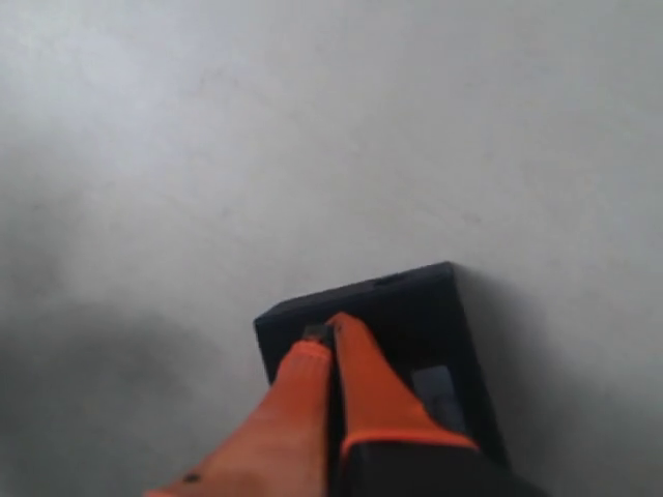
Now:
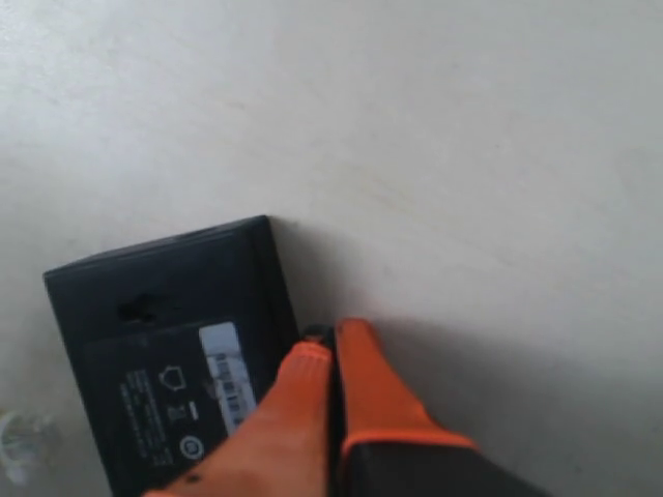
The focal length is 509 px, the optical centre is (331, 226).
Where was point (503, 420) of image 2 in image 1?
out of view
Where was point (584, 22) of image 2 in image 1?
out of view
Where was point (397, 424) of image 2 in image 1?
on the gripper
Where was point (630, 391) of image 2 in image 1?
out of view
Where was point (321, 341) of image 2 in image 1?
on the gripper
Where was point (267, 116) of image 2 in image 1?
[496, 215]
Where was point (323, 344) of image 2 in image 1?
on the gripper
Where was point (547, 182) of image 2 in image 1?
out of view
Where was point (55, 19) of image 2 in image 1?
[287, 93]
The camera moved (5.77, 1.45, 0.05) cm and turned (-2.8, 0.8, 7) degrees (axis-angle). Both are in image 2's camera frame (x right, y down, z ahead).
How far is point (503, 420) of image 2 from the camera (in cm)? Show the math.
In image 1: out of view, so can't triangulate
Estimated depth ≈ 13.5 cm
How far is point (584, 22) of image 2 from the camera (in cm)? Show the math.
In image 1: out of view, so can't triangulate
Estimated depth ≈ 11.6 cm
